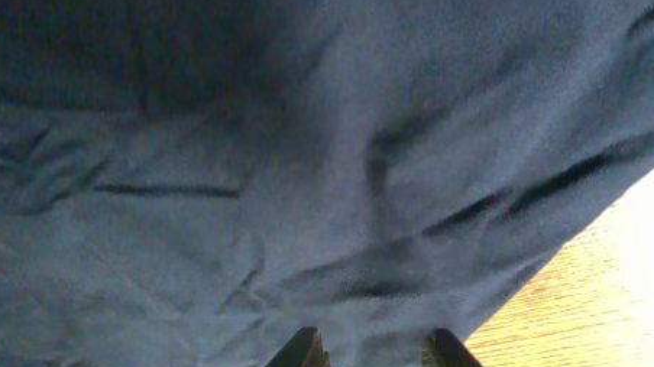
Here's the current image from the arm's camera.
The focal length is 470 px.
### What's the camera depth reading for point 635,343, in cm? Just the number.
14.6

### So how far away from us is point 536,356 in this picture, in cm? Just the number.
15.9

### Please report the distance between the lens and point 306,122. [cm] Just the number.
14.3

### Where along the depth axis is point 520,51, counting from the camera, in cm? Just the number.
11.5

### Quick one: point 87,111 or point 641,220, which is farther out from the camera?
point 87,111

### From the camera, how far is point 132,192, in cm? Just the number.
17.4

